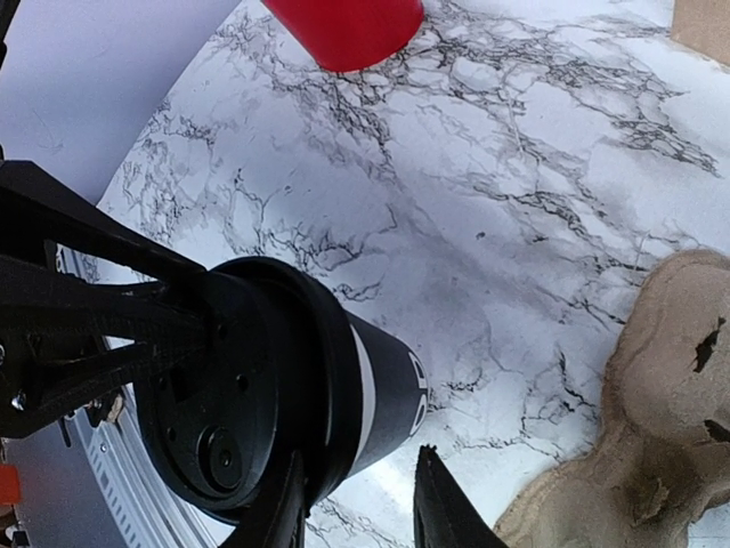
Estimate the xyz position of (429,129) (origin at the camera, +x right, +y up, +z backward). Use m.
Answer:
(0.043, 0.082, -0.218)

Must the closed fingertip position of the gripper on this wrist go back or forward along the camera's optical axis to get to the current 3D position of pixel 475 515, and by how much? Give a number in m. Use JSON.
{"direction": "back", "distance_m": 0.031}

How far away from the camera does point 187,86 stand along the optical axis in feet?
1.214

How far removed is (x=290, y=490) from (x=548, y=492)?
121mm

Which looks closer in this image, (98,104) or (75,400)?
(75,400)

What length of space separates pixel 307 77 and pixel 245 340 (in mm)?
247

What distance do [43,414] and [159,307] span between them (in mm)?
52

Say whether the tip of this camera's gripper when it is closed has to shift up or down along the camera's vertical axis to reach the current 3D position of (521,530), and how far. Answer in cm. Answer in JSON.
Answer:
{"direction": "down", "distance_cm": 6.0}

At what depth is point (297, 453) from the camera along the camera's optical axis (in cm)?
8.8

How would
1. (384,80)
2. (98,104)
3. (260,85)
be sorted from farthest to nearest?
(98,104) > (260,85) > (384,80)

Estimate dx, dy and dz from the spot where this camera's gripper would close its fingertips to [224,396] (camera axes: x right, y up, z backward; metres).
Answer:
(-0.037, 0.018, -0.005)

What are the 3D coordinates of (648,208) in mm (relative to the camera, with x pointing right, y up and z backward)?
(141, 30, -152)

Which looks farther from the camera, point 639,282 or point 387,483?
point 387,483

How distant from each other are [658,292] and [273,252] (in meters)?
0.216

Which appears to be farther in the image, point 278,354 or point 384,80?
point 384,80

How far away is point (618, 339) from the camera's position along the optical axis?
14.0 cm

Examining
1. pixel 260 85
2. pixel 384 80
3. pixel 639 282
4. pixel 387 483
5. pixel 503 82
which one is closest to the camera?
pixel 639 282

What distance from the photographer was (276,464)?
0.278 feet

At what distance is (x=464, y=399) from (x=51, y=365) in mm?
167

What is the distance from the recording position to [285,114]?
27.8 cm

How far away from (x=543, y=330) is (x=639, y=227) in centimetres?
6.9

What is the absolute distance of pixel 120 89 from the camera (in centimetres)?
42.2

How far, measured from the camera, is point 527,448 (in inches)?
6.09

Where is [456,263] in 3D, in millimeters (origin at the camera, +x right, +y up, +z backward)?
(50, 4, -192)

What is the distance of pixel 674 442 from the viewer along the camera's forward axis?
0.351ft

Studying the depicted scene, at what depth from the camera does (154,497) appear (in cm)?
25.3

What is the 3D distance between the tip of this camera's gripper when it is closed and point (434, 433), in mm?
94
